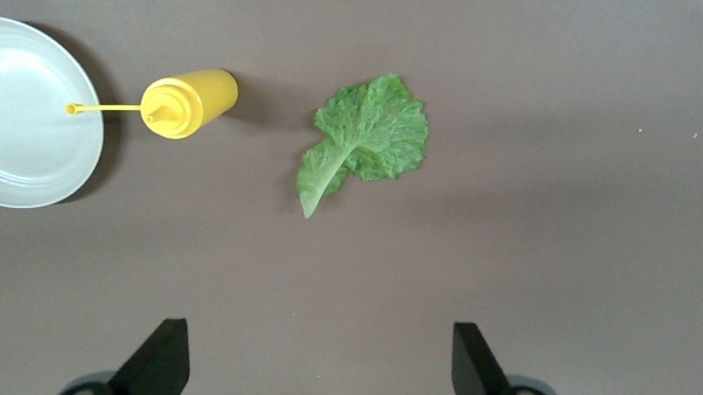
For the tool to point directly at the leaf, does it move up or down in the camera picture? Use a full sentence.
To point right at the leaf, the image-frame shift for the gripper is up.

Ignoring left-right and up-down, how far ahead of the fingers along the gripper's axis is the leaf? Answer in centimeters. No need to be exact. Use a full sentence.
In the gripper's forward direction, the gap from the tips to the leaf measures 33 cm.

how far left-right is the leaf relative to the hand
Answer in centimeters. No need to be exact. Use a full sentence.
Seen from the wrist camera, the leaf is offset from the fingertips by 3 cm right.

